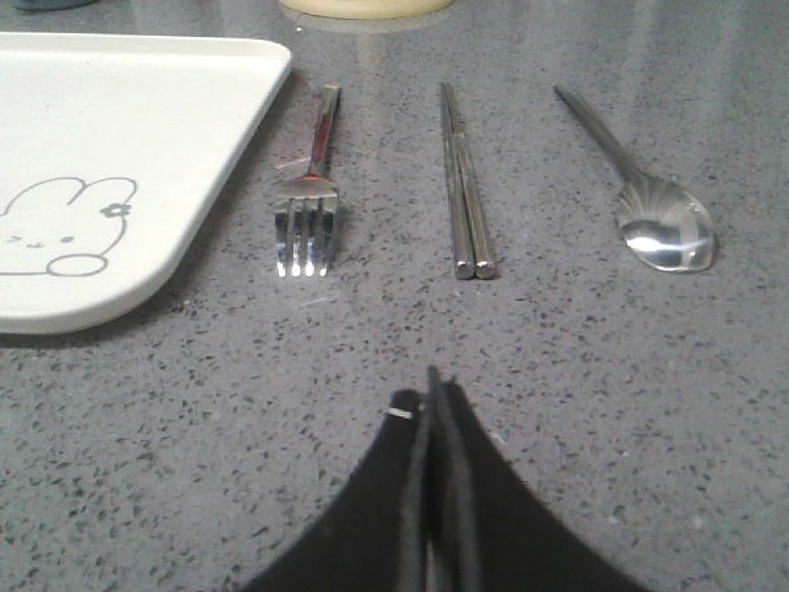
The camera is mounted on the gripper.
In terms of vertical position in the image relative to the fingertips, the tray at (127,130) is further up.
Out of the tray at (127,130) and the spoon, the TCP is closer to the spoon.
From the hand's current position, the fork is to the left.
